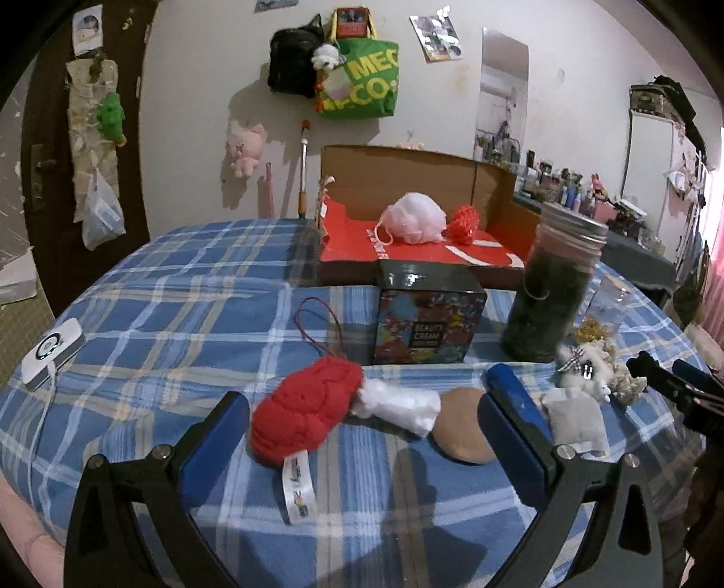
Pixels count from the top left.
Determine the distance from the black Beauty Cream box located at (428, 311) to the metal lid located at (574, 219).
122 mm
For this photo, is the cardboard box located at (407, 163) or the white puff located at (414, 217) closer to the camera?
the white puff
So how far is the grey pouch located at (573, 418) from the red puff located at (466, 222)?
343 mm
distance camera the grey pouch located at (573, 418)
140 mm
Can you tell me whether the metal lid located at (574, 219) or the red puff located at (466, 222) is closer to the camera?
the metal lid
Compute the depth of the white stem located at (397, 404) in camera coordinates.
139 mm
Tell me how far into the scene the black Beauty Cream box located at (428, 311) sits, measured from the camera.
164 mm
